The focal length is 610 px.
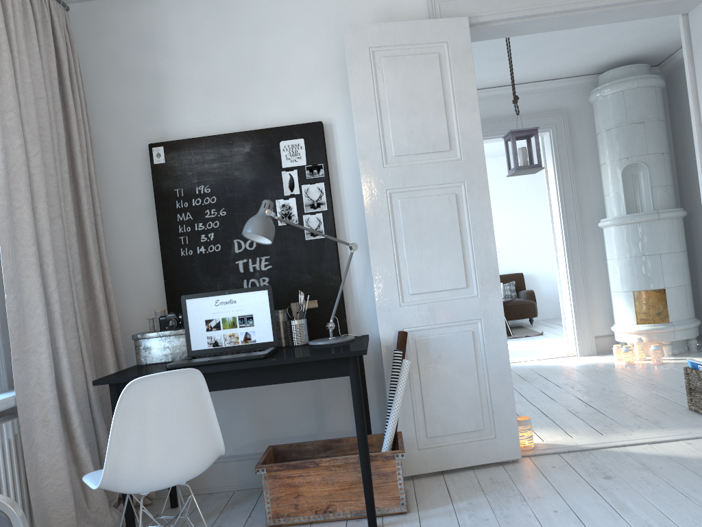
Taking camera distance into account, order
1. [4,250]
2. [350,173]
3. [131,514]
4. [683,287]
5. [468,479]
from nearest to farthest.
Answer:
[4,250], [131,514], [468,479], [350,173], [683,287]

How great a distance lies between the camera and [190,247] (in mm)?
3266

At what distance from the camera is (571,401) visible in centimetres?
434

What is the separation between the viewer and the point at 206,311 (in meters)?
2.93

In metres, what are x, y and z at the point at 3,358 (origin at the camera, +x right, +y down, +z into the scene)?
(-1.51, 0.36, 2.64)

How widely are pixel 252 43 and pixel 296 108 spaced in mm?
431

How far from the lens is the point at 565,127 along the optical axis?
20.2 feet

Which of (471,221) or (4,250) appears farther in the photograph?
(471,221)

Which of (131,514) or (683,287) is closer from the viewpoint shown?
(131,514)

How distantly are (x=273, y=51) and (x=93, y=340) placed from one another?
1.79 metres

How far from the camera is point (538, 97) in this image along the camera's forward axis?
246 inches

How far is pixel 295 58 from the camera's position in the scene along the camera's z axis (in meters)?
3.30

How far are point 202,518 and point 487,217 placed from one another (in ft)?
6.48

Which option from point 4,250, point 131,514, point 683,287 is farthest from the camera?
point 683,287

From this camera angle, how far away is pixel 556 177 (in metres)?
6.21

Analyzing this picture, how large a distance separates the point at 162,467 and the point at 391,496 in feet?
3.52

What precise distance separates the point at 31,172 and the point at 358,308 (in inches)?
66.4

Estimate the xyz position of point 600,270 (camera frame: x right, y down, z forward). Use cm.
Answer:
(255, -4, 621)

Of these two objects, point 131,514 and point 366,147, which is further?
point 366,147

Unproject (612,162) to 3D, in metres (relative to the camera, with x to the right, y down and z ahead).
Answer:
(2.49, -1.06, 5.79)

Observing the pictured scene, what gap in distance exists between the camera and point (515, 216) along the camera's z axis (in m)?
10.2

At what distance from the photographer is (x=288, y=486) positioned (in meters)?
2.69

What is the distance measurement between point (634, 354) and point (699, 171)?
8.99ft
